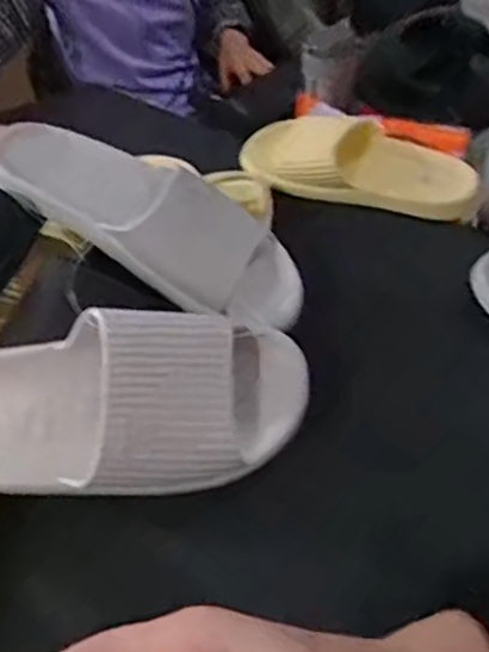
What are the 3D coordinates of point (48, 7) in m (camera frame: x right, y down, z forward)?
(-0.364, -0.590, 1.287)

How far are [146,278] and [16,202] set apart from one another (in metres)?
0.119

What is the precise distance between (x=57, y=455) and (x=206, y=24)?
1.248 m

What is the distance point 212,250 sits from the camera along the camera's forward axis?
53.5 cm

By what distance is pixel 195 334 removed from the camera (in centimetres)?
44.9

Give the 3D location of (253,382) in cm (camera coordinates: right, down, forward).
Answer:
(0.6, 3.7, 47.2)

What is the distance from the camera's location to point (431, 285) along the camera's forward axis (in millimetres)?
628

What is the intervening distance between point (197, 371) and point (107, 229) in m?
0.159

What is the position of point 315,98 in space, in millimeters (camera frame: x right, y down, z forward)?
(89, -288, 894)

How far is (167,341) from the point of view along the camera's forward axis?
0.439m

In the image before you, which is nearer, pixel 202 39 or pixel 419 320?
pixel 419 320

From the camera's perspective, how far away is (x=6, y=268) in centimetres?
50.5

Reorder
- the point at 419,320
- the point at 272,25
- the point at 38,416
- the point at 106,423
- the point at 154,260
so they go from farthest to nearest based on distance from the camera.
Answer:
the point at 272,25, the point at 419,320, the point at 154,260, the point at 38,416, the point at 106,423

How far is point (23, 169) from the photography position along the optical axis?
0.561 m

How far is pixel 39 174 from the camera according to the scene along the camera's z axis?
0.559 meters

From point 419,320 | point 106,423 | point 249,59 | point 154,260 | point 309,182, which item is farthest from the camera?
point 249,59

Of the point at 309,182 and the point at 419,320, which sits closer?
the point at 419,320

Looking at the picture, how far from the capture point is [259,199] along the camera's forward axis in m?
0.714

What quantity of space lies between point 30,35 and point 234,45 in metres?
0.400

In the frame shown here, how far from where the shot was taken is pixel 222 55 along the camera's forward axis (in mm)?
1438

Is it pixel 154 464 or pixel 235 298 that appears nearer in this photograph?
pixel 154 464

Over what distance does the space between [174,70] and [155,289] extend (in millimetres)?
1022

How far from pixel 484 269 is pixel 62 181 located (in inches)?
14.27
